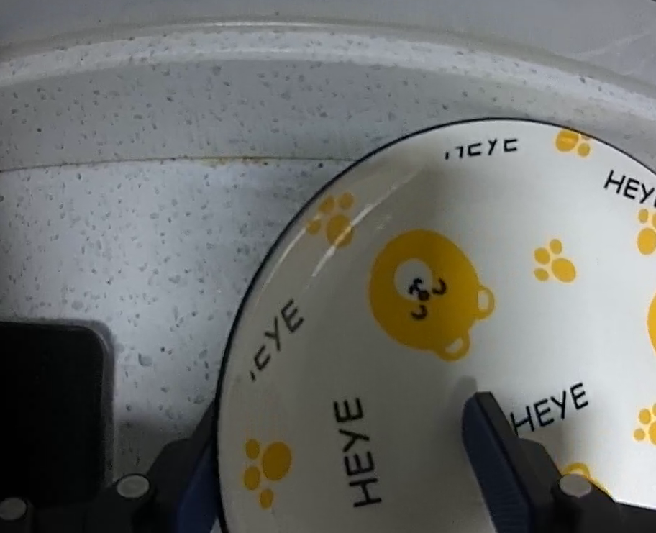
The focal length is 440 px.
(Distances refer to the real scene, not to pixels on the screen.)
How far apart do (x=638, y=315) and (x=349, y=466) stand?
11.6 centimetres

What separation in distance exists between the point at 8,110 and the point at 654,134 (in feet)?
0.797

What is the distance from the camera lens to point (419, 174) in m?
0.126

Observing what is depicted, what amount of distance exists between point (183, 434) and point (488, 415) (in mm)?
85

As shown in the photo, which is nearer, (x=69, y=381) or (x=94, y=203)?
(x=69, y=381)

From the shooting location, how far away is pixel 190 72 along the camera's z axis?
0.394ft

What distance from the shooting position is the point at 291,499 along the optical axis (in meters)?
0.094

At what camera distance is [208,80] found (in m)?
0.124

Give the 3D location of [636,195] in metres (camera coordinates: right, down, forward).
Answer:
(0.110, -0.027, 0.130)

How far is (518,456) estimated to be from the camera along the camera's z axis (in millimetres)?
86

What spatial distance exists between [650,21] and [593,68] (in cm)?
3.0

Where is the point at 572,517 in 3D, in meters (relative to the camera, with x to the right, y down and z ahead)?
(0.046, 0.047, 0.064)

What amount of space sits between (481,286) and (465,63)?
0.231 ft

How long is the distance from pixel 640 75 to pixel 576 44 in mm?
34

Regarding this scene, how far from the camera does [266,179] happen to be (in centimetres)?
15.0

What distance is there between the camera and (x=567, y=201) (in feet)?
0.442

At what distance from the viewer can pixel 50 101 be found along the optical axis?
0.120 metres

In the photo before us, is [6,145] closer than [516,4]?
No

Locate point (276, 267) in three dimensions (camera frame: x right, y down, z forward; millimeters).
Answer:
(-13, 0, 107)

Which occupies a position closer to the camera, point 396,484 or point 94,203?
point 396,484

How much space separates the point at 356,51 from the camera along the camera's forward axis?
0.389 ft
